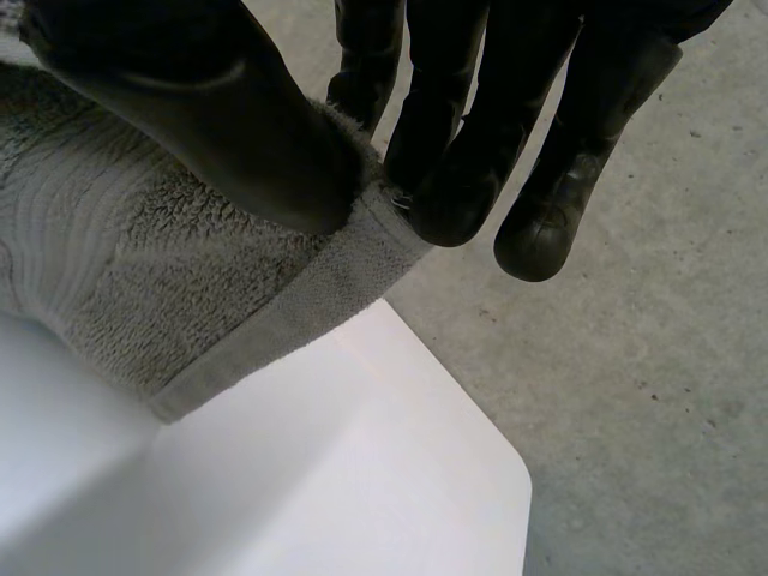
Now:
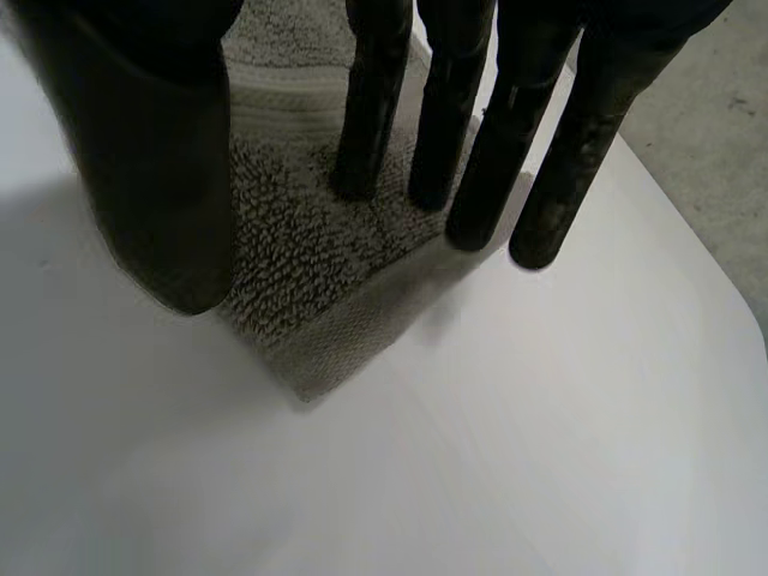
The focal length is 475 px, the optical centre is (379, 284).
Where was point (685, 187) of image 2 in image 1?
[464, 370]
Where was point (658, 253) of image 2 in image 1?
[416, 447]
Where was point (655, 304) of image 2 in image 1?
[395, 502]
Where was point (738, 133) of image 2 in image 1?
[489, 333]
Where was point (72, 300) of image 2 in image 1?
out of view
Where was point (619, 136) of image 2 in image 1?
[411, 332]
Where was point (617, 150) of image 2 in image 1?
[402, 351]
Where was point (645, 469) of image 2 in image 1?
out of view
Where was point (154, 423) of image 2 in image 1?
out of view
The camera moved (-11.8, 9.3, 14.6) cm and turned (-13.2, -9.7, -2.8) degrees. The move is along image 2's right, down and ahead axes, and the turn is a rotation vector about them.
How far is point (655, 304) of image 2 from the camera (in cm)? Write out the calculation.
Same point in image 1: (395, 502)
Lens distortion: small
Corrected for the turn = (395, 502) rotated by (13.2, 9.7, 2.8) degrees = (465, 385)
Shift in x = 465 - 655 = -190 px
Pixels from centre = 465 - 379 = 86 px
Depth = (focal length * move right - pixels from centre * move ahead) / shift = (475 * (-11.8) - 86 * 14.6) / (-190) = (-5605 - 1255.6) / (-190) = -6860.6 / (-190) = 36.1 cm
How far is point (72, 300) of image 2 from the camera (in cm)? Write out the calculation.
Same point in image 1: out of view, so can't triangulate
Depth by eye ≈ 11.4 cm
